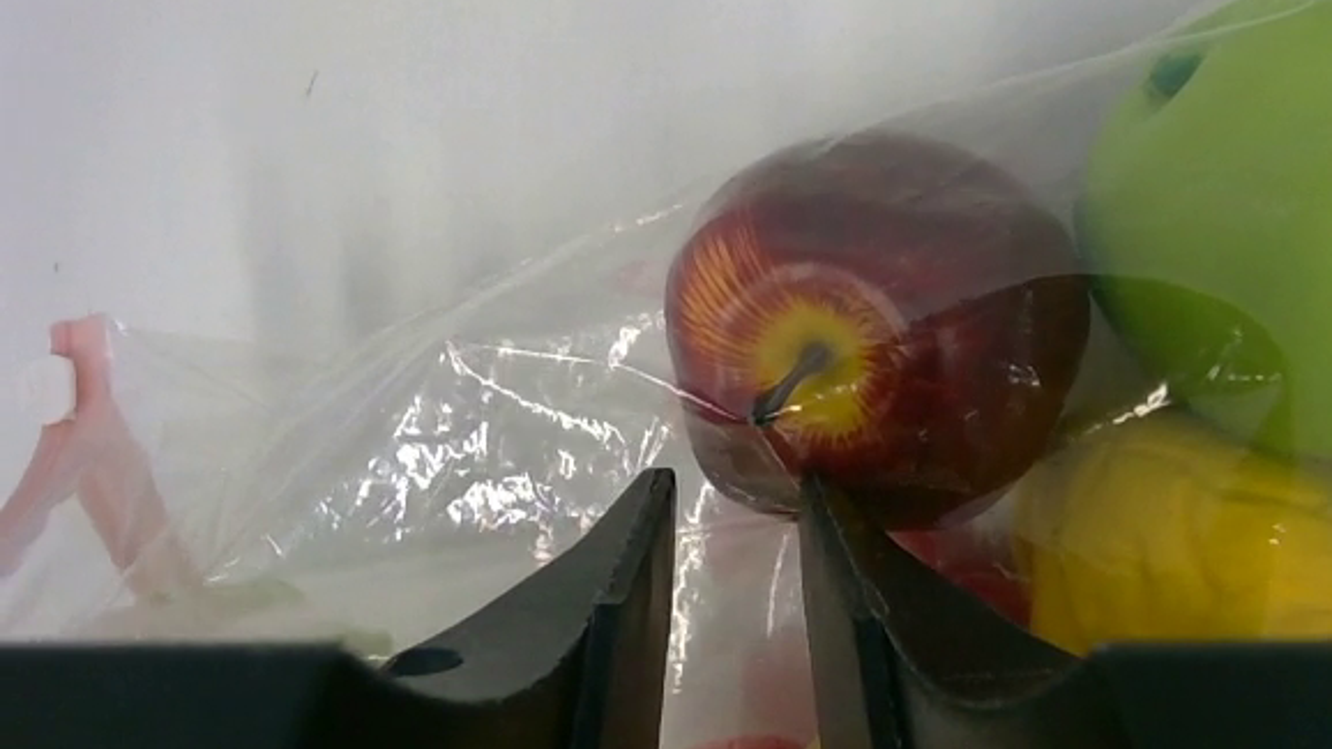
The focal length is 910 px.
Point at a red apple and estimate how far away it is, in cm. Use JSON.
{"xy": [879, 307], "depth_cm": 13.4}
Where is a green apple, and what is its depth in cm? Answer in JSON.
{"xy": [1277, 206], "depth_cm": 13.1}
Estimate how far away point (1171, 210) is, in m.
0.139
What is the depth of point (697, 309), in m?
0.147
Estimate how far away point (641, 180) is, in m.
0.250
